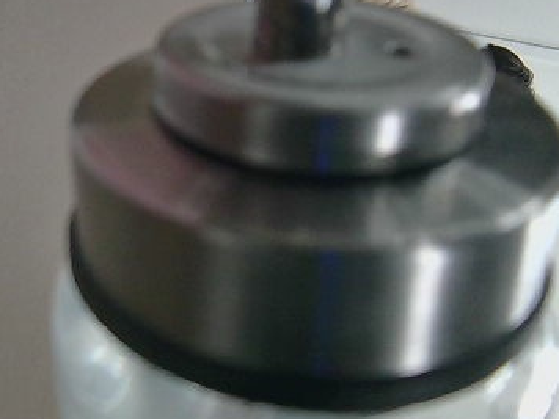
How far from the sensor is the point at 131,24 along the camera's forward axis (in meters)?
0.42

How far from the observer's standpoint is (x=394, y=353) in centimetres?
29.0

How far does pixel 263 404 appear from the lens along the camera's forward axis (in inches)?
10.11

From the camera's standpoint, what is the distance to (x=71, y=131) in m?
0.37

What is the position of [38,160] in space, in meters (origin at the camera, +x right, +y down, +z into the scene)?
(-0.122, -0.025, 0.357)

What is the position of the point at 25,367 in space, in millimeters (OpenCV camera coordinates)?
(-144, 91, 405)

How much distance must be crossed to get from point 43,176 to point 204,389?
0.542ft

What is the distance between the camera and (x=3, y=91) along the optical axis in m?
0.31

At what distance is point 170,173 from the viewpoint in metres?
0.30

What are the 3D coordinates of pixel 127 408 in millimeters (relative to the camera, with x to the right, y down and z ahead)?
(-56, 73, 265)

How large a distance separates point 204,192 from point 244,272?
0.128 feet

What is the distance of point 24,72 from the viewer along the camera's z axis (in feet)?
1.06

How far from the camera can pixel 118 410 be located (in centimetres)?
26.7

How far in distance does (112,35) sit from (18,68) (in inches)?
3.77

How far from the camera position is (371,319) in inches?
11.10
